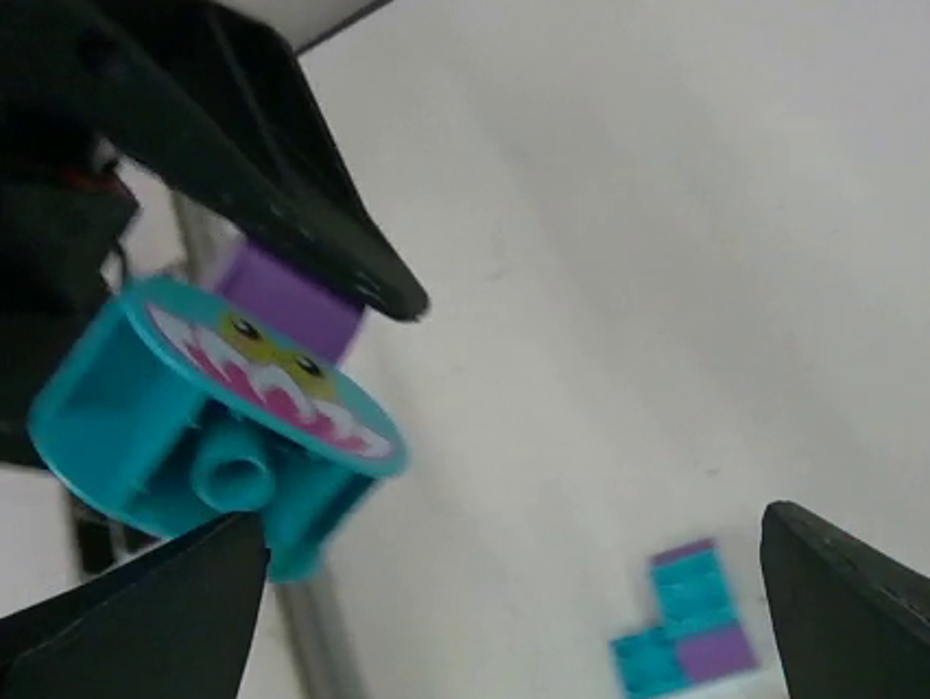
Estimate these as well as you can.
<question>Distance of the purple lego at [258, 282] from the gripper fingertips?</question>
<answer>7.9 cm</answer>
<question>For alignment with the purple brick at [719, 654], what lateral step should the arm take?</question>
<answer>8.4 cm to the right</answer>
<question>How far to go forward till I'm level with the purple brick at [719, 654]?</question>
<answer>8.1 cm</answer>
